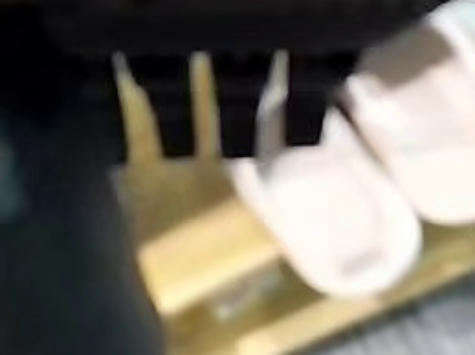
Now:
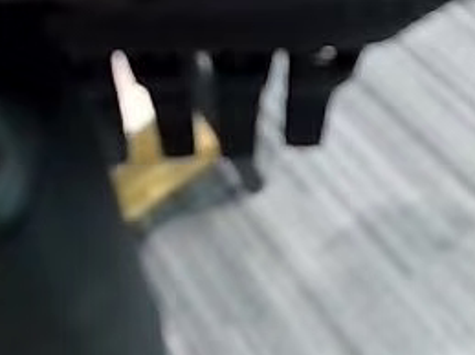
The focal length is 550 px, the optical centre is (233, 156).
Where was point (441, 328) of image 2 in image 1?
out of view
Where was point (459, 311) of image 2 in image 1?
out of view
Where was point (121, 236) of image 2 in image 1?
on the gripper
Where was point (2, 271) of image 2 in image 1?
on the gripper
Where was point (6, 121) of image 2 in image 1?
on the gripper
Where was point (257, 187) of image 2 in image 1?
out of view
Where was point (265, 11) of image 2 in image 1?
on the gripper
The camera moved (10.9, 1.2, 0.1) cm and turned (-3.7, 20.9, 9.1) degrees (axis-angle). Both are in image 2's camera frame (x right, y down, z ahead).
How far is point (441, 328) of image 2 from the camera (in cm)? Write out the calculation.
Match in image 1: out of view, so can't triangulate
Estimated depth ≈ 57.3 cm
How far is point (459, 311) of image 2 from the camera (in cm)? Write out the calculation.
Match in image 1: out of view, so can't triangulate
Estimated depth ≈ 57.5 cm
